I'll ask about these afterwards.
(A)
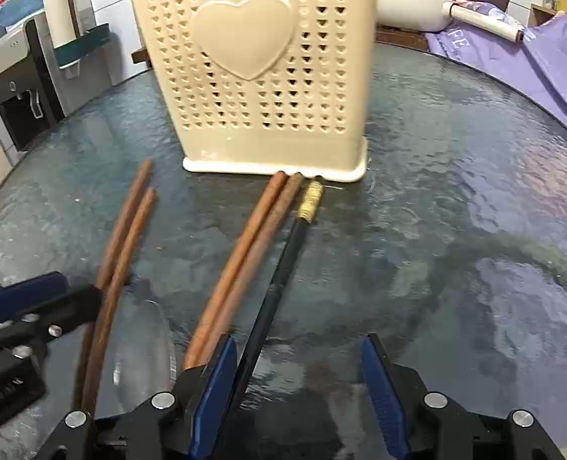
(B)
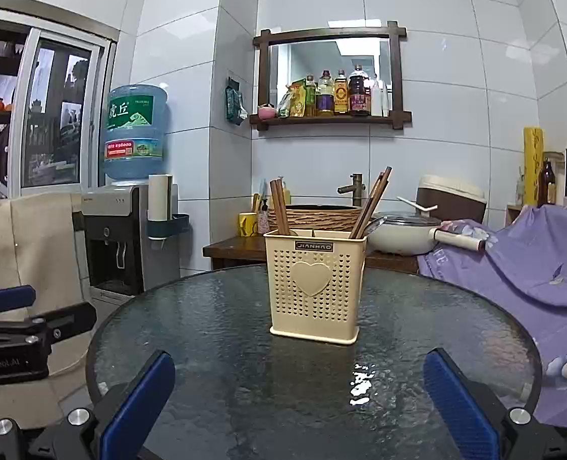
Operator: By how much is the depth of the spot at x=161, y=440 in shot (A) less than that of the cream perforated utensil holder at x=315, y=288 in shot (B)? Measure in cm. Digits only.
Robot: 37
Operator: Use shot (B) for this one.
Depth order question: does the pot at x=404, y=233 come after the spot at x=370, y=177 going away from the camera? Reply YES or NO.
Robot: NO
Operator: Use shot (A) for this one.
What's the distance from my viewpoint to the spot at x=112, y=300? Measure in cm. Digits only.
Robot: 15
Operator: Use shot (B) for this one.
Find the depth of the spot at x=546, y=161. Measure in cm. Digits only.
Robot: 87
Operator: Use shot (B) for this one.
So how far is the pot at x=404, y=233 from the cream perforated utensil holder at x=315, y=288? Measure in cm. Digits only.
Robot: 64
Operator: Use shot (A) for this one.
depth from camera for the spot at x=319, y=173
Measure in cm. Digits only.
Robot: 20
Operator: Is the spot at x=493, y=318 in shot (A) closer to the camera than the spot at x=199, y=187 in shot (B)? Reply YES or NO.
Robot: YES
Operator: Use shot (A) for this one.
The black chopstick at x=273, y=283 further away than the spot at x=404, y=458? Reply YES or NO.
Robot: YES
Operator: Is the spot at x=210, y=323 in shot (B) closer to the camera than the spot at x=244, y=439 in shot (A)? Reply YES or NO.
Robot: NO
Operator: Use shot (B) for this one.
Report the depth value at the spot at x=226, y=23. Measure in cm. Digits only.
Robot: 119
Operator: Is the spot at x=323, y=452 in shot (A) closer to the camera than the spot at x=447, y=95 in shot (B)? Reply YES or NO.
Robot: YES
